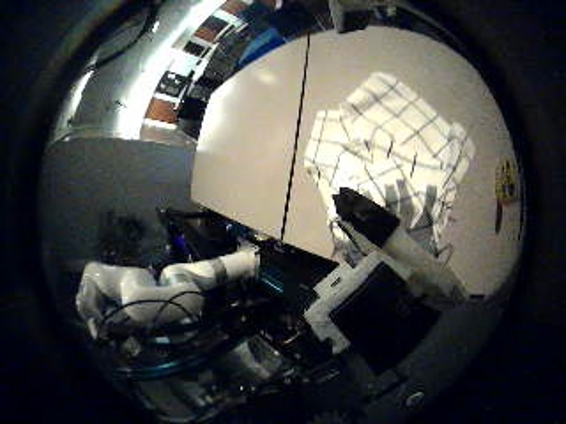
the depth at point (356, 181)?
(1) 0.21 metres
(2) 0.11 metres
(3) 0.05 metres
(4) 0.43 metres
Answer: (1) 0.21 metres
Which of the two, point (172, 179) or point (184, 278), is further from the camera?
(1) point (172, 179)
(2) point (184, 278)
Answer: (1) point (172, 179)
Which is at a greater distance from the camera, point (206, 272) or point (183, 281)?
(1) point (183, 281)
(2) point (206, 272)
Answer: (2) point (206, 272)
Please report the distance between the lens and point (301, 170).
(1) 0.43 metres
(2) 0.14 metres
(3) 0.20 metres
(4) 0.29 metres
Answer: (4) 0.29 metres
